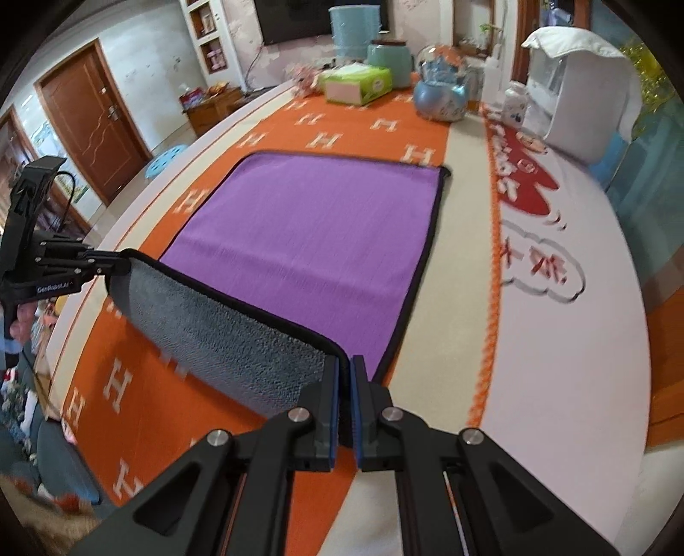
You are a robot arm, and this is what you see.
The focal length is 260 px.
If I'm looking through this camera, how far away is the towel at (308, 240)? 9.8 inches
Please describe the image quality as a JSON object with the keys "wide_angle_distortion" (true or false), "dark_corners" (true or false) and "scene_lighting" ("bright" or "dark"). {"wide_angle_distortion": true, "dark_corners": true, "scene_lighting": "bright"}
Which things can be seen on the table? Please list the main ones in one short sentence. The table holds a partly folded purple and grey cloth, an orange patterned covering, a green tissue box, a blue kettle and a few containers.
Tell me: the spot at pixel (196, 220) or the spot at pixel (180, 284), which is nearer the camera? The spot at pixel (180, 284)
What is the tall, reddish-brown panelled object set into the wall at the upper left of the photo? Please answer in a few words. A wooden door
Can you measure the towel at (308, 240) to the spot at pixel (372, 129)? 10.3 inches
